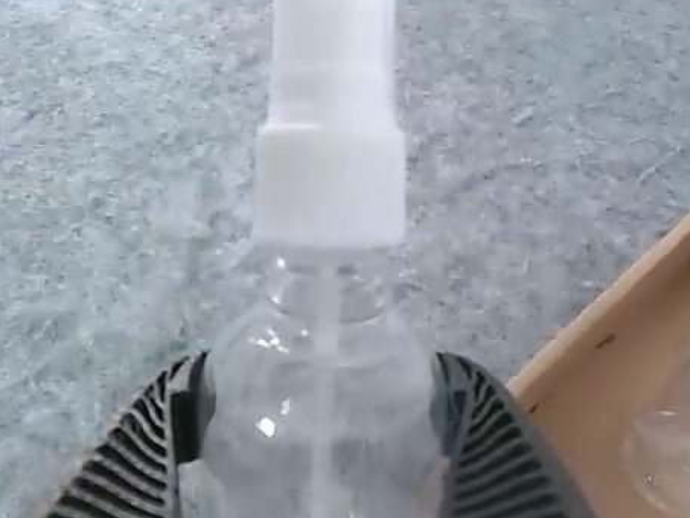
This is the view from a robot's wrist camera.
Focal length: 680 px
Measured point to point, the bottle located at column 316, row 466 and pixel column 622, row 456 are 15.3 centimetres apart.
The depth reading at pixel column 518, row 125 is 31.5 centimetres.
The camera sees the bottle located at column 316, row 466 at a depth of 12.3 centimetres.
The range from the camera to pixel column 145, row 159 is 30.6 centimetres.
